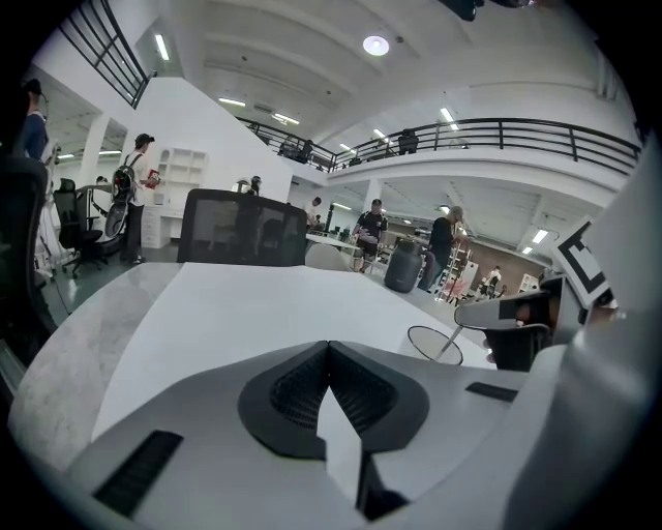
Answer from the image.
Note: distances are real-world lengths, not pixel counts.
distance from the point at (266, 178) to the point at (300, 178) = 2.07 meters.
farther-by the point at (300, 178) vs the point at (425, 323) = 4.24 meters.
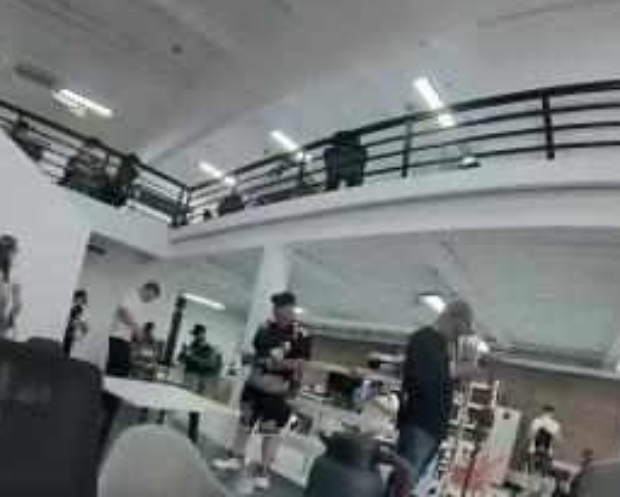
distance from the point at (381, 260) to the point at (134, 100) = 5.83 meters.
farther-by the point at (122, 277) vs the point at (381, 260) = 0.78 meters.
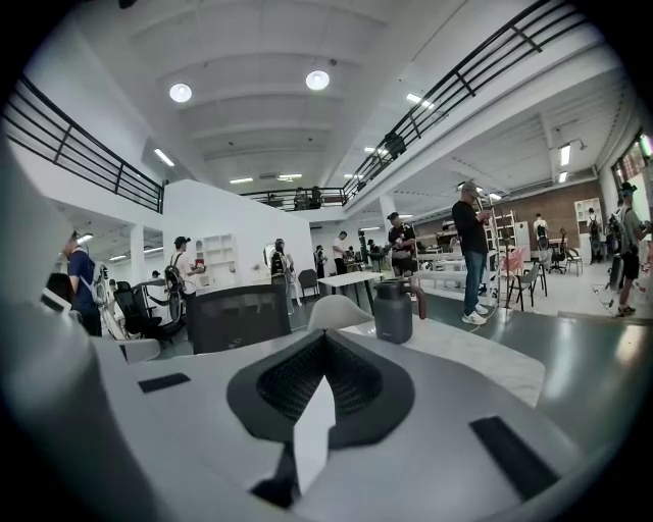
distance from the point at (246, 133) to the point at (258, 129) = 0.46 meters.
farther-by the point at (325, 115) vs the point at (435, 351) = 3.80 meters.
